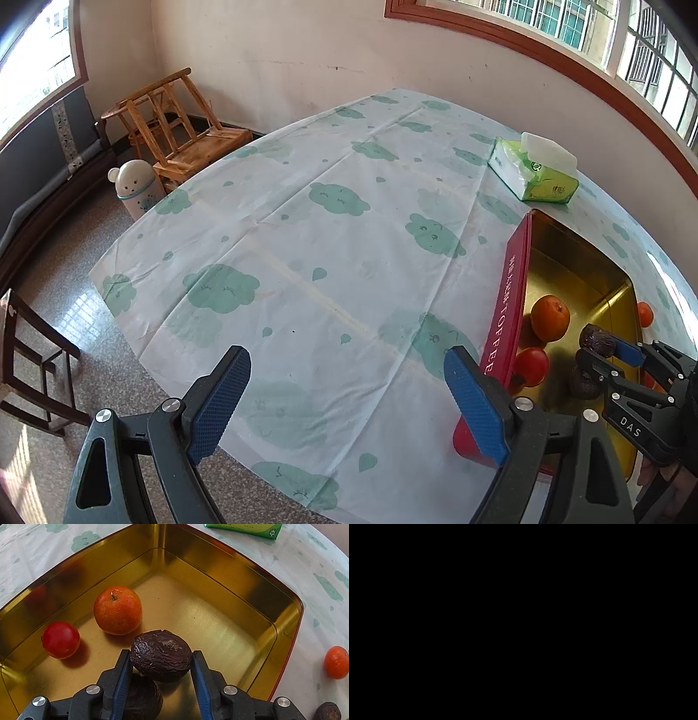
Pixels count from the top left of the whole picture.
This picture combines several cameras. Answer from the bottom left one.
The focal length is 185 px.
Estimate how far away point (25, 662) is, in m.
0.132
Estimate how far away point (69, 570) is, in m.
0.145
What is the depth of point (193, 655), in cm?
11.1
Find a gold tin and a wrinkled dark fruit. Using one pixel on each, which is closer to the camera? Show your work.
Gold tin: at (273, 596), depth ≈ 14.7 cm
Wrinkled dark fruit: at (160, 655), depth ≈ 10.3 cm
Comparison: 10.3 < 14.7
Closer to the camera: wrinkled dark fruit
